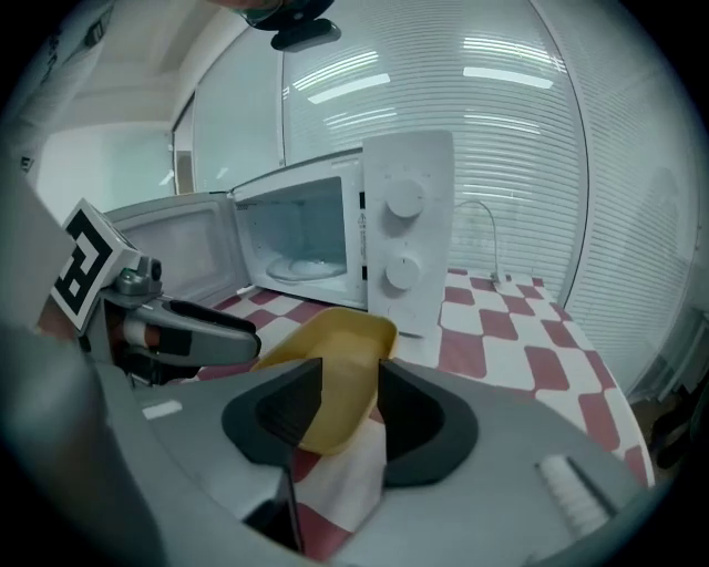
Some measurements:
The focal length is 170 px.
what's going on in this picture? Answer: a gripper is reaching toward a yellow tray on a red and white checkered surface, with a white microwave behind it and another gripper-like device with a black and white marker on the left.
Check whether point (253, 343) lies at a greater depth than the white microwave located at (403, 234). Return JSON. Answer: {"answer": false}
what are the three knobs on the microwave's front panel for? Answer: there are only two knobs there
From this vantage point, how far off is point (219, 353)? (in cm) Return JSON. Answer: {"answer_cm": 10}
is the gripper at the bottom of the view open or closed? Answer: it's open, with a gap between its two dark fingertips.
